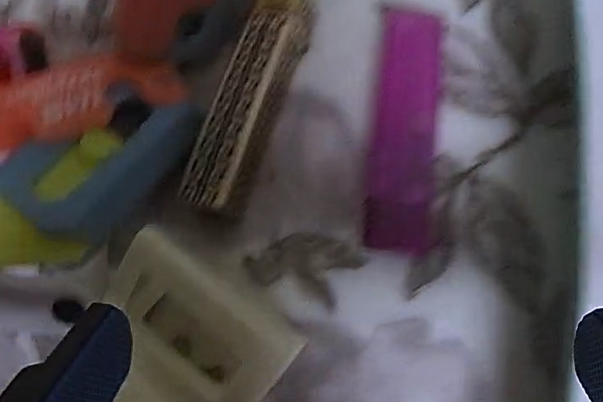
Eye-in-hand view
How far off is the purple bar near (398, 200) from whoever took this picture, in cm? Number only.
15.4

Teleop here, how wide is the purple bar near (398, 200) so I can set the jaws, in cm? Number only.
1.9

